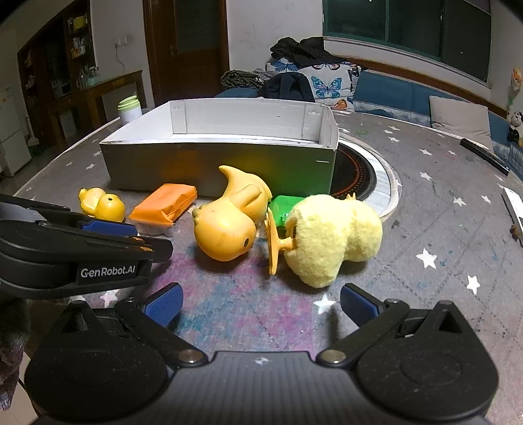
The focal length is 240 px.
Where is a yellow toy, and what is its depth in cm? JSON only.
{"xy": [327, 230], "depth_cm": 15.1}
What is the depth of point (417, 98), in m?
1.367
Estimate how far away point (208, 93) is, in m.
2.101
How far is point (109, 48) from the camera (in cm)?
171.3
